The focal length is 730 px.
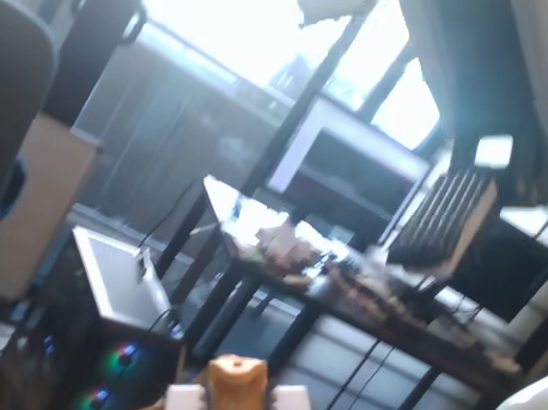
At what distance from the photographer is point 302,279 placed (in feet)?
6.830

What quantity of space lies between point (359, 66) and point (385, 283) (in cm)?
114.3

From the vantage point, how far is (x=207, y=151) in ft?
10.587

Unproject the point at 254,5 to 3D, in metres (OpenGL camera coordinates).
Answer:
(-0.083, 0.828, -3.084)

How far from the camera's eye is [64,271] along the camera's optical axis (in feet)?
6.503

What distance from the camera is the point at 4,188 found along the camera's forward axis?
1.599 m

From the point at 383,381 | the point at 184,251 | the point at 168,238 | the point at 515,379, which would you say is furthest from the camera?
the point at 168,238

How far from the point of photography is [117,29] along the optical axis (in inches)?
93.16

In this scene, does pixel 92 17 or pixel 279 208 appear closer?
pixel 92 17

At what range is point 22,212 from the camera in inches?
88.93

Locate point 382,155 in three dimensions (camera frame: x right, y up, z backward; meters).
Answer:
(0.361, 0.163, -2.463)

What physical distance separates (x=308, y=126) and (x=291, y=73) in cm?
93.0

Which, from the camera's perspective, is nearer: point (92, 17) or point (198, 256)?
point (92, 17)

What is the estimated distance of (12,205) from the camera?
1802 millimetres

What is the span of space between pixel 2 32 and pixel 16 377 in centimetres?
96.6

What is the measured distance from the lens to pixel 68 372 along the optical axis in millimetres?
1687

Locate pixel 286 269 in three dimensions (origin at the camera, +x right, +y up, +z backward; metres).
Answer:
(0.036, -0.185, -2.082)

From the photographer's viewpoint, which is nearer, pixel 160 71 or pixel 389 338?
pixel 389 338

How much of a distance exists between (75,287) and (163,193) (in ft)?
4.611

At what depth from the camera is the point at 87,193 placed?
318.6cm

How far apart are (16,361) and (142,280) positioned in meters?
0.436

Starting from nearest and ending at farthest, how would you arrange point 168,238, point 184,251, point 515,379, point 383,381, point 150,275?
point 150,275
point 515,379
point 184,251
point 383,381
point 168,238

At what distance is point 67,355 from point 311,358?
1461 millimetres
